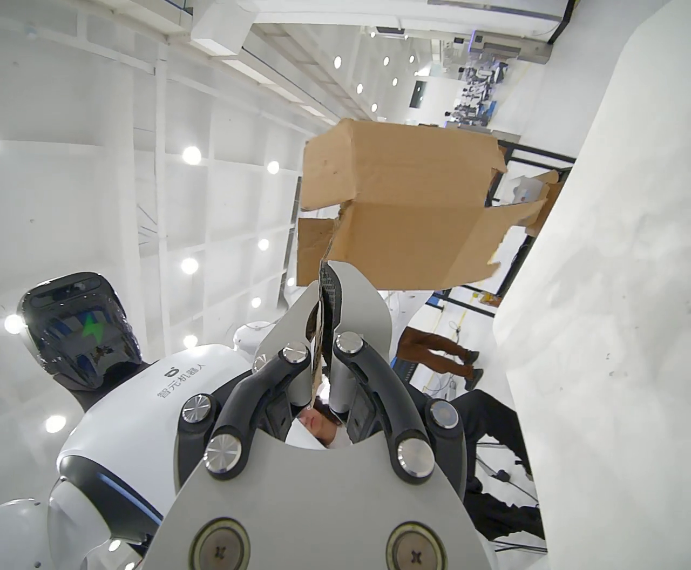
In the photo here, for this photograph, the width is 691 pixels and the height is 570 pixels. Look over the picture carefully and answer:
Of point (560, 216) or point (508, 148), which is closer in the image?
point (560, 216)

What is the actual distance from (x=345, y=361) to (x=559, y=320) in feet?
1.36

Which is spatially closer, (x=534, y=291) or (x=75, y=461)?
(x=75, y=461)

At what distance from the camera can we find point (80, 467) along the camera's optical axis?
1.022 ft

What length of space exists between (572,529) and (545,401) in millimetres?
146

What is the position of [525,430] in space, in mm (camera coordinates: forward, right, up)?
(323, 279, -196)

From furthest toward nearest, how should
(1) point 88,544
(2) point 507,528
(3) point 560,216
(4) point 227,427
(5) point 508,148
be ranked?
1. (5) point 508,148
2. (2) point 507,528
3. (3) point 560,216
4. (1) point 88,544
5. (4) point 227,427

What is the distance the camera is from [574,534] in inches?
7.41

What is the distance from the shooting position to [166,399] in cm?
35.8

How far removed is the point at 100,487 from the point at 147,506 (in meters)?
0.07

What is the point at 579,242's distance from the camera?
13.42 inches

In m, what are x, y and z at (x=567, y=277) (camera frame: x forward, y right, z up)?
(0.346, 0.365, 0.011)

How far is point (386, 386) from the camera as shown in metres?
0.08

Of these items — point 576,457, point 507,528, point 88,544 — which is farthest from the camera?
point 507,528

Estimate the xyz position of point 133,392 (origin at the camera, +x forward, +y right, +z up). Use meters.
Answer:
(0.378, -0.271, -0.156)

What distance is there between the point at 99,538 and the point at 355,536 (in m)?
0.46

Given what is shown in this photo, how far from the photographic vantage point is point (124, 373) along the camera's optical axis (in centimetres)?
48.5

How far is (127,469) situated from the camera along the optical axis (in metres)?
0.30

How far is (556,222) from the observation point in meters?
0.42

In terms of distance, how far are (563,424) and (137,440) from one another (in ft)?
1.65

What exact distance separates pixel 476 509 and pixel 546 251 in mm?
919

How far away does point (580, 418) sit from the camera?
0.24 m
